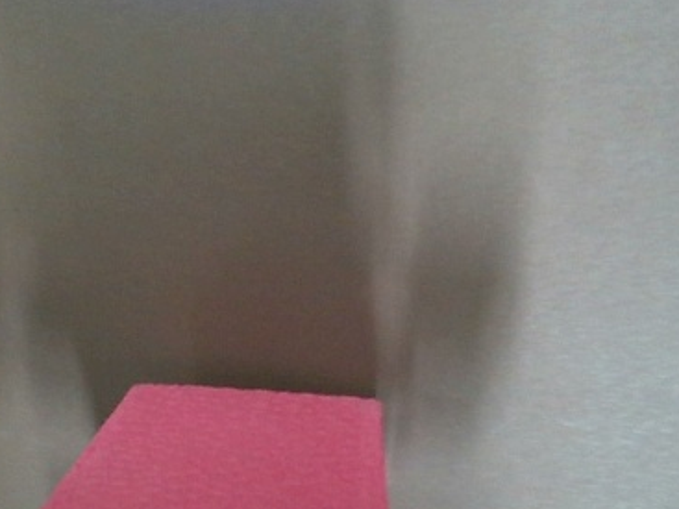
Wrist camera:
Does point column 402, row 104 lie beyond 3 in of the camera? Yes or no?
Yes

Does point column 154, row 178 lie beyond 10 in of the camera? Yes or no?
No

Does point column 32, row 76 lie beyond 10 in of the camera? Yes or no?
No

Does point column 478, row 252 lie beyond 3 in of the camera? Yes or no?
Yes

Does point column 596, row 139 lie beyond 8 in of the camera? Yes or no?
No

Does point column 406, row 389 lie beyond 16 in of the camera? Yes or no?
No

Give me the depth of point column 354, row 245. Give it in inches. Digits only.
6.5

